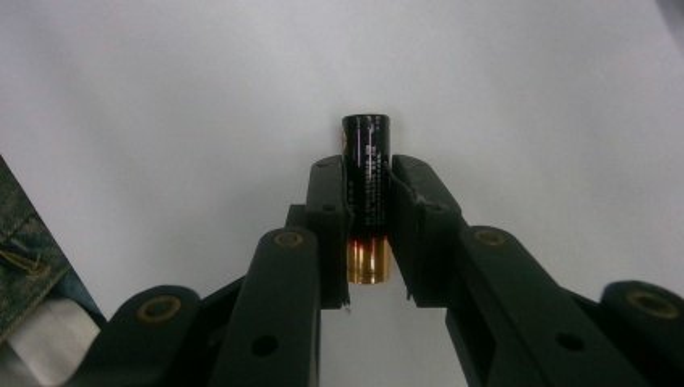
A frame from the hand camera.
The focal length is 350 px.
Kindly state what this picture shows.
The picture shows a black two-jawed gripper with a black and gold battery between its jaws, against a pale surface.
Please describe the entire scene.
A black gripper with two jaws holds a cylindrical battery, which is black with a gold-coloured end, above or against a plain pale surface. Part of some dark, denim-like fabric and a whitish object are visible at the lower left.
Estimate the true distance between point (x=323, y=16) and the battery @ (x=367, y=194).
5.8 cm
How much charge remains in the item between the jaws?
The photo cannot show that.
Depth reading at the battery @ (x=367, y=194)?
9.4 cm
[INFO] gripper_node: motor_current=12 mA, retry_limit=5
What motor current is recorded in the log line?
The recorded motor current is 12 mA.
